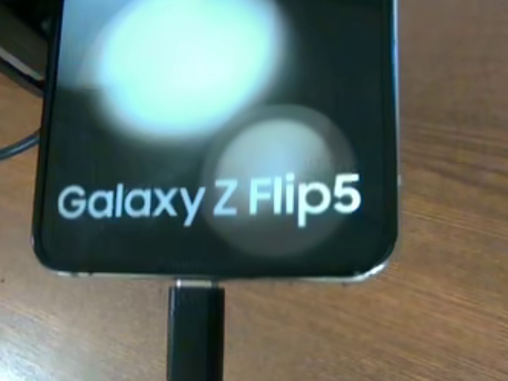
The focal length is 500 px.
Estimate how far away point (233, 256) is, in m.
0.09
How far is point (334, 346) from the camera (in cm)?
29.0
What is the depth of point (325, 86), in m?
0.09
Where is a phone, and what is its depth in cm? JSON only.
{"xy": [221, 153], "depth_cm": 9.2}
